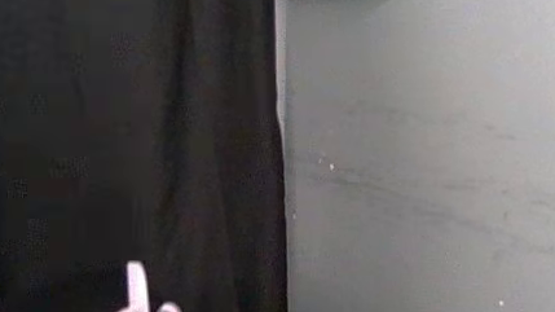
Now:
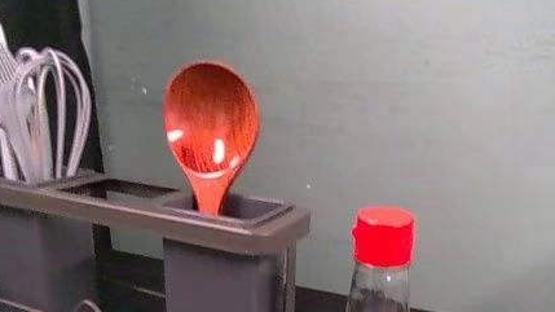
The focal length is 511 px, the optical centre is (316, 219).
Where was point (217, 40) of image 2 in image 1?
[413, 126]
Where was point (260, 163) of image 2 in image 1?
[448, 266]
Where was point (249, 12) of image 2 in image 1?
[452, 99]
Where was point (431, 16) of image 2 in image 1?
out of view
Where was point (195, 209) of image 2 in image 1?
out of view
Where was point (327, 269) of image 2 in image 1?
out of view
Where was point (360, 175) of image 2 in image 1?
out of view
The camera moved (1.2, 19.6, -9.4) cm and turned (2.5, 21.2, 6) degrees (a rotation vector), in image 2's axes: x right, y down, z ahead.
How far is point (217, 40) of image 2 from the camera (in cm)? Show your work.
Same point in image 1: (413, 126)
Lens distortion: small
Without the rotation = (413, 126) rotated by (-2.5, -21.2, -6) degrees = (213, 149)
Disparity in y = 149 − 40 = 109 px
Pixels from centre = 149 − 219 = -70 px
Depth = (focal length × move down − pixels from centre × move ahead) ÷ disparity = (511 × 19.6 − (-70) × (-9.4)) ÷ 109 = (10015.6 − 658) ÷ 109 = 9357.6 ÷ 109 = 85.8 cm
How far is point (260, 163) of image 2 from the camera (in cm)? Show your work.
Same point in image 1: (448, 266)
Lens distortion: small
Without the rotation = (448, 266) rotated by (-2.5, -21.2, -6) degrees = (262, 283)
Disparity in y = 283 − 163 = 120 px
Pixels from centre = 283 − 219 = 64 px
Depth = (focal length × move down − pixels from centre × move ahead) ÷ disparity = (511 × 19.6 − 64 × (-9.4)) ÷ 120 = (10015.6 − (-601.6)) ÷ 120 = 10617.2 ÷ 120 = 88.5 cm
